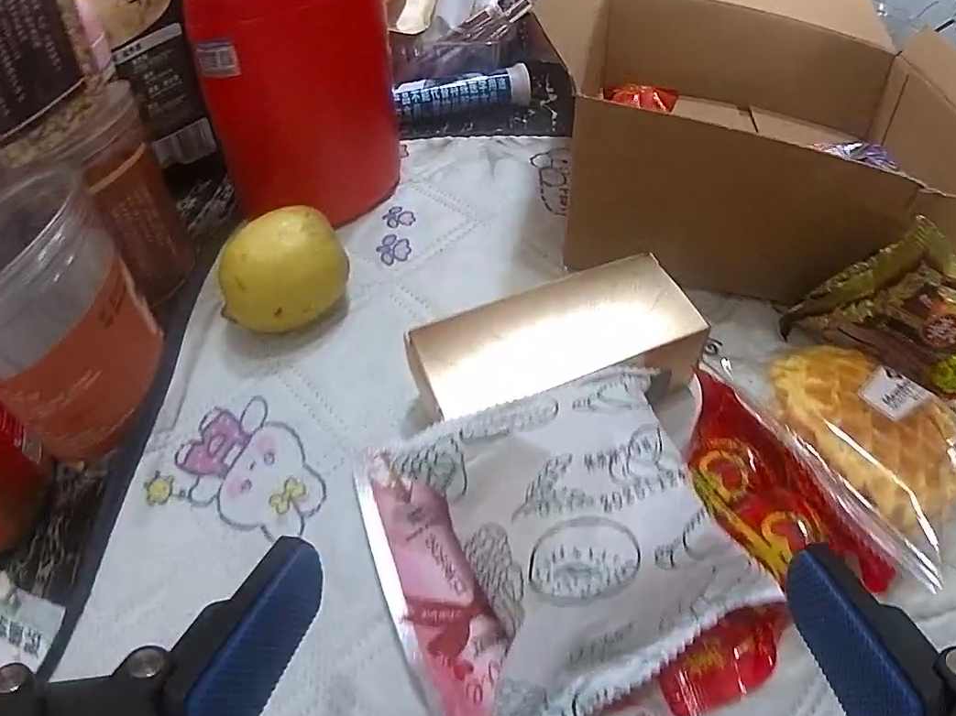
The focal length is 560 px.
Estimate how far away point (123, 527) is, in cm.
16.6
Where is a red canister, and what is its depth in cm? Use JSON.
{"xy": [287, 33], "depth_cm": 19.0}
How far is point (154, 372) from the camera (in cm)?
19.6
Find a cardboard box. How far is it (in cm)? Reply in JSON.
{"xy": [552, 334], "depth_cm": 19.1}
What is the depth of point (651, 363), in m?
0.20
